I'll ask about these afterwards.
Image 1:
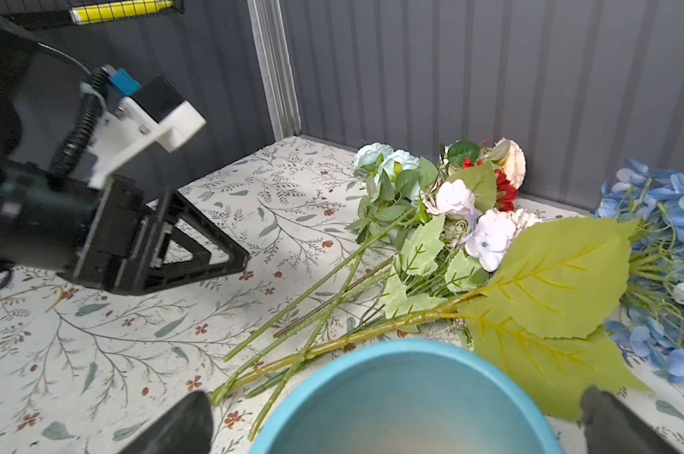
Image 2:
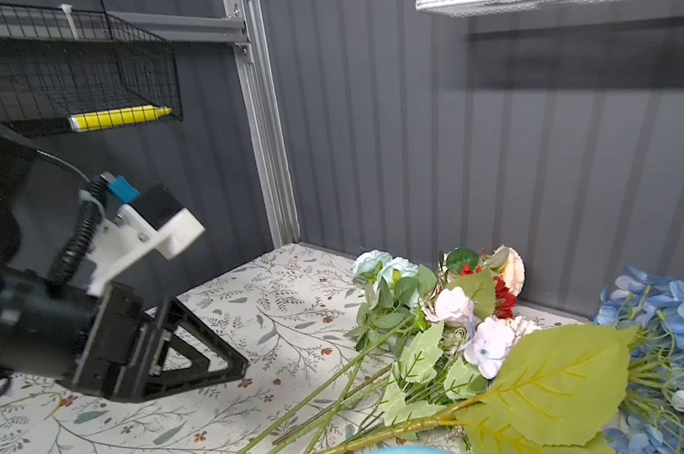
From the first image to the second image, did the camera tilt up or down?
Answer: up
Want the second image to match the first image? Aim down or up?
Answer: down
